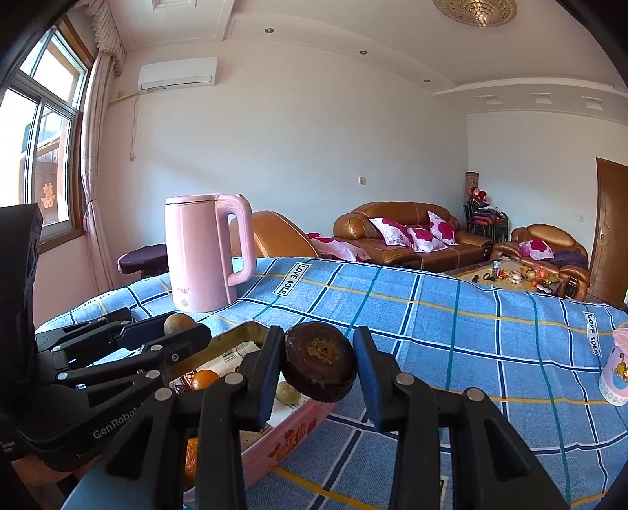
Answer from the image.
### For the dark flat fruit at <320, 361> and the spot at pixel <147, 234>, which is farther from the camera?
the spot at pixel <147, 234>

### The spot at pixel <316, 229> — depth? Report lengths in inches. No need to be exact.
103 inches

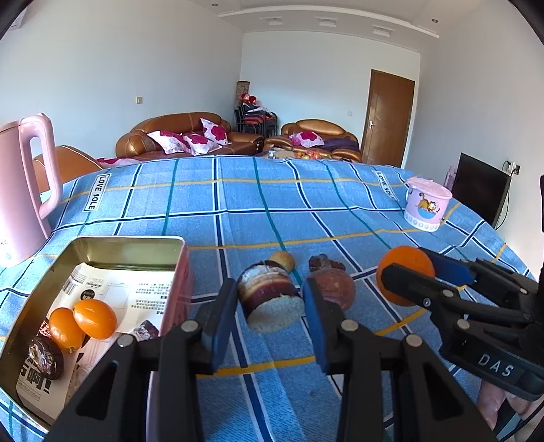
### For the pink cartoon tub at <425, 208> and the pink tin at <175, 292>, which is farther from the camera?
the pink cartoon tub

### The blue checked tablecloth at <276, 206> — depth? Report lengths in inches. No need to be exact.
14 inches

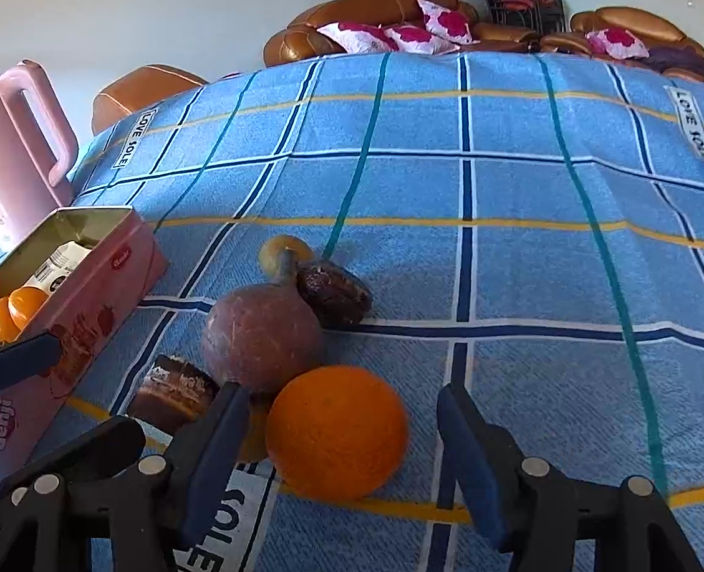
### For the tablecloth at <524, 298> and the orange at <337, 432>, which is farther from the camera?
the tablecloth

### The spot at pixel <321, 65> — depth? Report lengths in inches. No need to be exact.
14 inches

